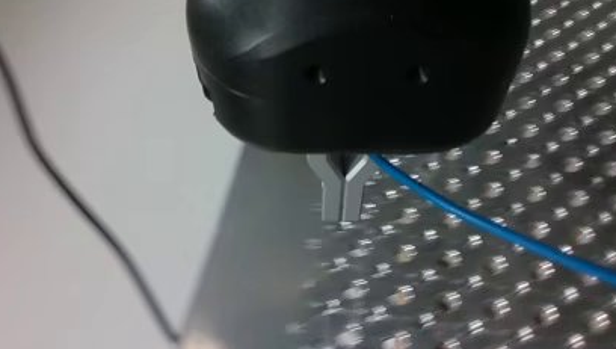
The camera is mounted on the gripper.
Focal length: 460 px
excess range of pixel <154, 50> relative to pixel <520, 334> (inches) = 4.8
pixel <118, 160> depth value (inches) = 10.2
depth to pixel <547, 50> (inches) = 11.1
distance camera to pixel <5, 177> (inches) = 10.1
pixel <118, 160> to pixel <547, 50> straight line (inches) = 10.3
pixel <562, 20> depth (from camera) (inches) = 11.7
